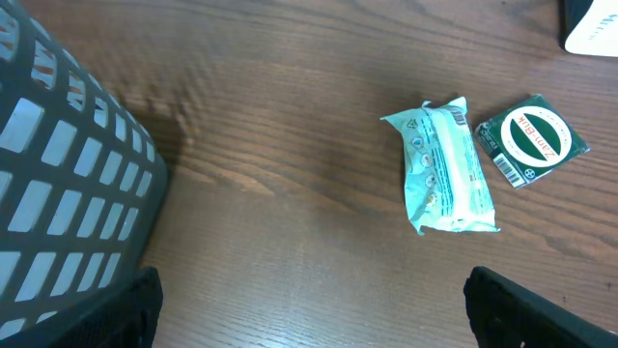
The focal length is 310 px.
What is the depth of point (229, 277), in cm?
28.2
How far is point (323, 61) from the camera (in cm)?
33.7
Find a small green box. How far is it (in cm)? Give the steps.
Position in the image: (528, 140)
Endpoints: (513, 107), (549, 172)
Apparent size = √((549 − 513)² + (172 − 107)²) = 74 px
True size ≈ 6.3 cm
Distance = focal length × true size / apparent size = 310 × 6.3 / 74 = 26.4 cm
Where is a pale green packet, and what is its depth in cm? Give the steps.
Position in the image: (449, 204)
Endpoints: (423, 104), (456, 231)
Apparent size = √((456 − 423)² + (231 − 104)²) = 131 px
True size ≈ 11.1 cm
Distance = focal length × true size / apparent size = 310 × 11.1 / 131 = 26.3 cm
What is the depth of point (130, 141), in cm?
23.0
